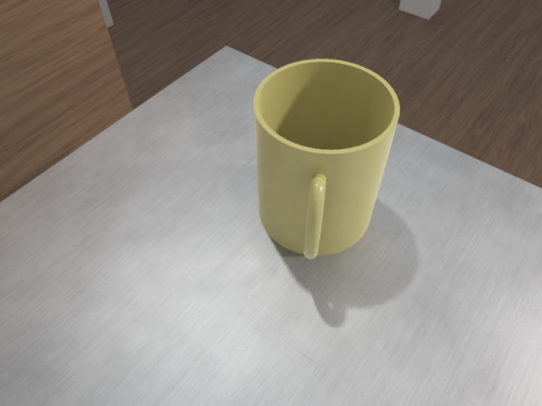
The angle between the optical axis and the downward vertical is 38 degrees.
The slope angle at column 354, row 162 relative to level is 90 degrees.
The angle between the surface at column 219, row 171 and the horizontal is 0 degrees.
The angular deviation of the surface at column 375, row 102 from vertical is 0 degrees.
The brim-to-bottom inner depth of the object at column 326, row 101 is 11.6 cm.
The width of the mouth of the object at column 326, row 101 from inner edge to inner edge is 9.2 cm.
